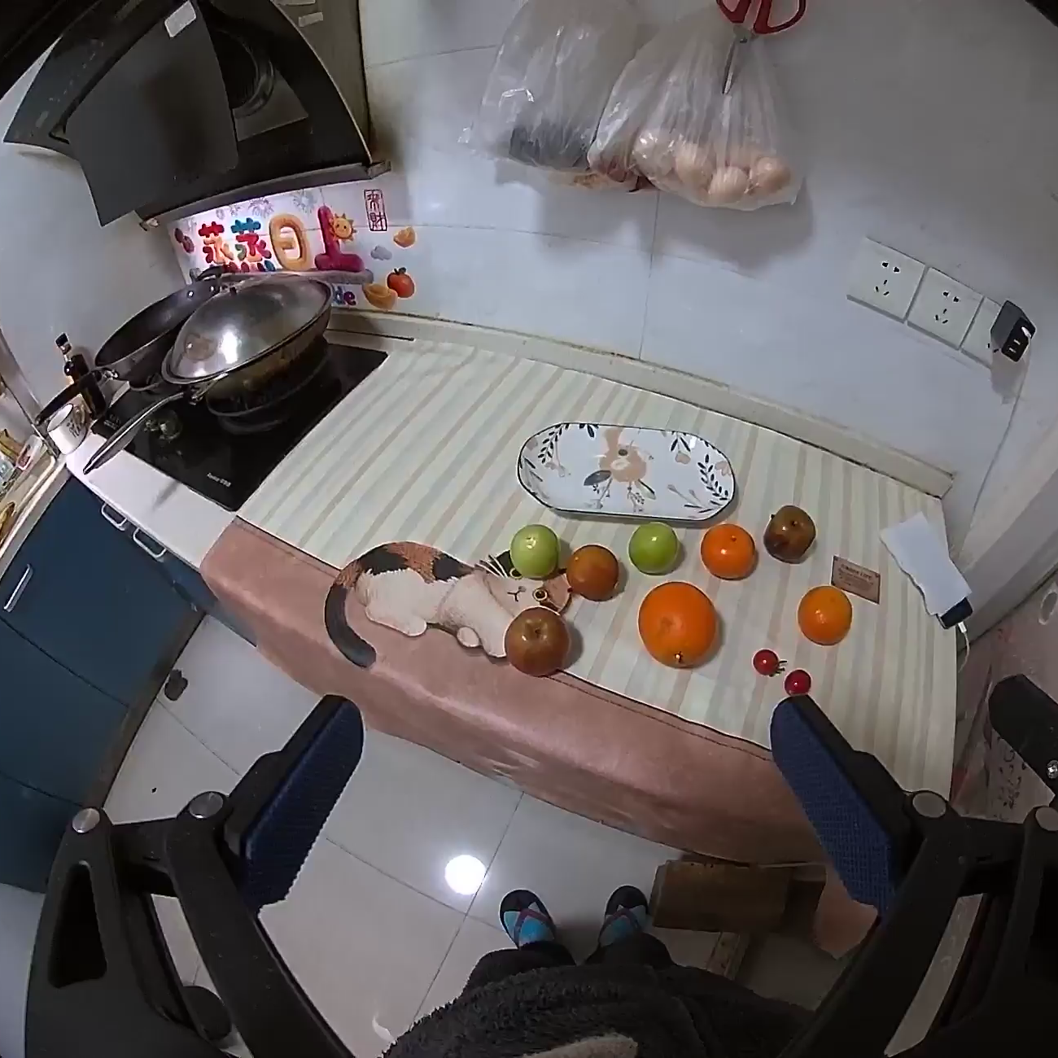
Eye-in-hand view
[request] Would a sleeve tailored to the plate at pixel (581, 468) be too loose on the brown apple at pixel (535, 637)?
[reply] yes
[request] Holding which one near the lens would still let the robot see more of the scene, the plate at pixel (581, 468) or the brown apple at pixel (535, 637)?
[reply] the brown apple
